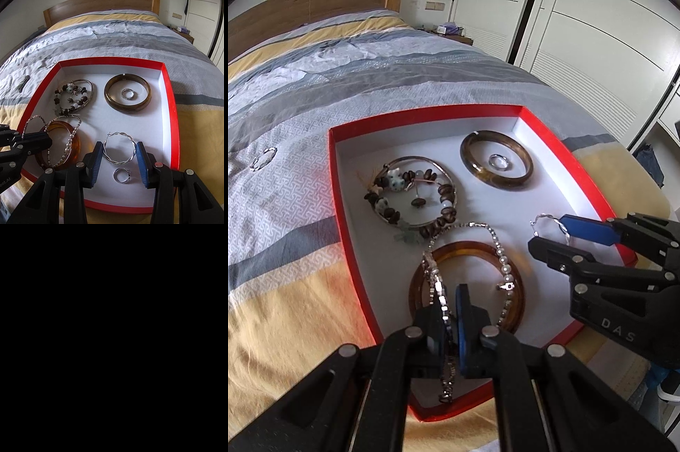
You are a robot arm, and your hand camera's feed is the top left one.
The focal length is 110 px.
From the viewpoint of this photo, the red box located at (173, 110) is 4.2 in away.
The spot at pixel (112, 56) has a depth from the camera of 9.2 in.
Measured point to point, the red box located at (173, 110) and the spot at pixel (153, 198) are 4.2 in apart.
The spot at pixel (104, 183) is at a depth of 4.0 in.
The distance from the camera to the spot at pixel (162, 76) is 6.2 in.
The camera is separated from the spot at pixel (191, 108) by 5.4 in.
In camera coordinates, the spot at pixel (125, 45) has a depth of 10.8 in.
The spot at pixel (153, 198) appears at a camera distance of 3.3 in.
